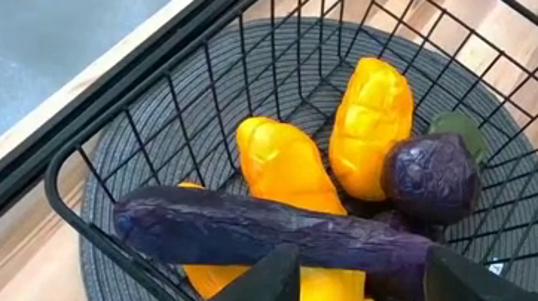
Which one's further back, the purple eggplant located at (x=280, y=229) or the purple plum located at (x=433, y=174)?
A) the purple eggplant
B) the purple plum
B) the purple plum
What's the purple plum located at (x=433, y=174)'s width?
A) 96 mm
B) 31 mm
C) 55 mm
C) 55 mm
